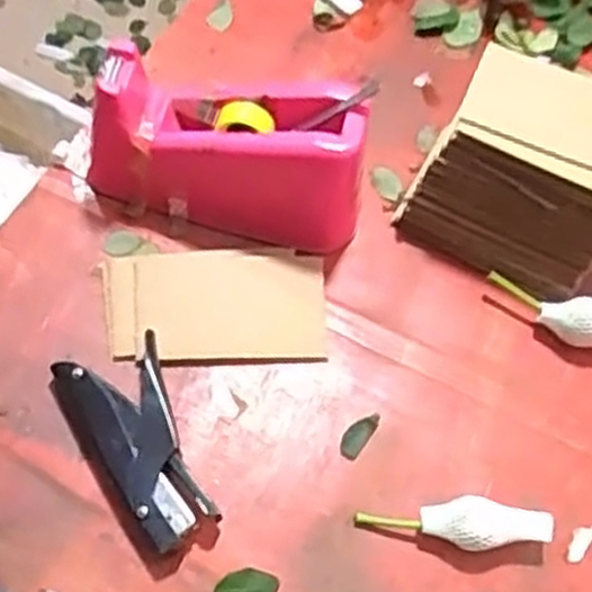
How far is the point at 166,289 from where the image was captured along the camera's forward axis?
2.076 ft

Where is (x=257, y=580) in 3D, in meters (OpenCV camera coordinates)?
(-0.025, 0.182, 0.533)

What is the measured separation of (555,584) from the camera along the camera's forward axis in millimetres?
560

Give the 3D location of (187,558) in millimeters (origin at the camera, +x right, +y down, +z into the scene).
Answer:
(-71, 171, 543)

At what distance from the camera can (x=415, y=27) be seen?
2.610ft

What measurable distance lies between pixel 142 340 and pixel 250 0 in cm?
34.9

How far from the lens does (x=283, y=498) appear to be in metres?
0.572

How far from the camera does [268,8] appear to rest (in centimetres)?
80.0

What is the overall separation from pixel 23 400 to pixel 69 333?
0.192 feet

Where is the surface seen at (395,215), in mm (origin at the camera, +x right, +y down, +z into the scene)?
(75, -58, 685)

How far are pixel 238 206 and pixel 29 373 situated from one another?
0.633 ft

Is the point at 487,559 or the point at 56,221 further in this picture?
the point at 56,221

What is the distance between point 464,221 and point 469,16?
0.792 feet

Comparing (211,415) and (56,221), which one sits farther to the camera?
(56,221)

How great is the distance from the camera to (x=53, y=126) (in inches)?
48.74

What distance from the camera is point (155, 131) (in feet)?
2.060

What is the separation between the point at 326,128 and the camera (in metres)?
0.620

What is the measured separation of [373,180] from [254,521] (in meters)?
0.293

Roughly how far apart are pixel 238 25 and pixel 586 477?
471 mm

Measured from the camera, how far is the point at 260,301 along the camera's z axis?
637 mm
